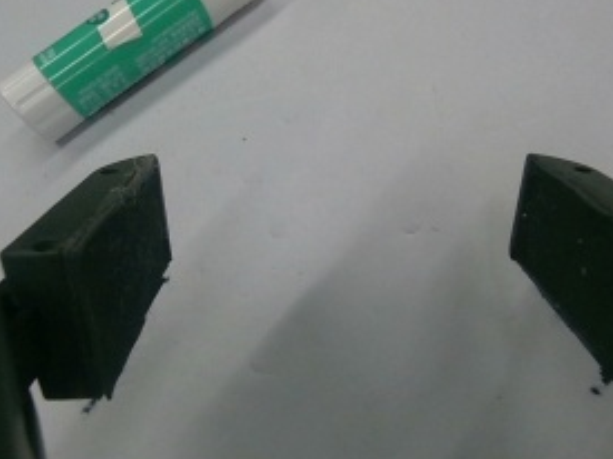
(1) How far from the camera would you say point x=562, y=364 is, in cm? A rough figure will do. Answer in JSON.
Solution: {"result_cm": 10}
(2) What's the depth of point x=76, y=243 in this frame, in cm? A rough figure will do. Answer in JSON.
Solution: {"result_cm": 7}
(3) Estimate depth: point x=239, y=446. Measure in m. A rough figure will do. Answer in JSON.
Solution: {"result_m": 0.11}
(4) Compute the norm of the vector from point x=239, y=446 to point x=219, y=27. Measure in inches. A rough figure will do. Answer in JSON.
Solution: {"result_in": 6}
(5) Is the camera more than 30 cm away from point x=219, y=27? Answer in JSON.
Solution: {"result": false}
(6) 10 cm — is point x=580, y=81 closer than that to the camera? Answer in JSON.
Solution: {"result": false}
